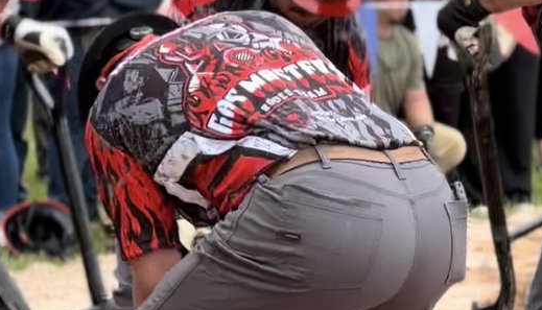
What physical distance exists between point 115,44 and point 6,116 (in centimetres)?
468

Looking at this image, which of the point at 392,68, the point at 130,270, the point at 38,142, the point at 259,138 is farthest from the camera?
the point at 38,142

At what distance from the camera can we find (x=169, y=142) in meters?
3.73

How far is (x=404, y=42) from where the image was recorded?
9.52m

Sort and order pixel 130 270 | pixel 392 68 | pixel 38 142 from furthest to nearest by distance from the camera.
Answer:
pixel 38 142
pixel 392 68
pixel 130 270

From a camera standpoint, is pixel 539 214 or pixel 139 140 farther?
pixel 539 214

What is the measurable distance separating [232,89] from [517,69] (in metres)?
6.82

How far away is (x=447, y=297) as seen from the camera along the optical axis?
8.02 metres

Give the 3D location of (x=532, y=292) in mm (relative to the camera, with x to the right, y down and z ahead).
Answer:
(758, 401, 4669)

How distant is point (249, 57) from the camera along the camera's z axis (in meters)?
3.77

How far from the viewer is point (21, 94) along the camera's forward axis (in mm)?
10216

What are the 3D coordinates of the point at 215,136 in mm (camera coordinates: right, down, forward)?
(-128, -43, 3698)

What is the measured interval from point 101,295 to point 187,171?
153 cm

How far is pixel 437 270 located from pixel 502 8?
1.13 metres

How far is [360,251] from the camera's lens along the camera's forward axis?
3.59 m

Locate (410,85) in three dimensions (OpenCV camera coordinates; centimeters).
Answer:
(82, -41, 941)

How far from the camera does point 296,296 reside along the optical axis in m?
3.63

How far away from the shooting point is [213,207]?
3830mm

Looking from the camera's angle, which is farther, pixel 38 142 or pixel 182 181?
pixel 38 142

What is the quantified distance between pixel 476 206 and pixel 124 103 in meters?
6.41

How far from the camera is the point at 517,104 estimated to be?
33.8ft

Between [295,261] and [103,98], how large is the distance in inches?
25.2
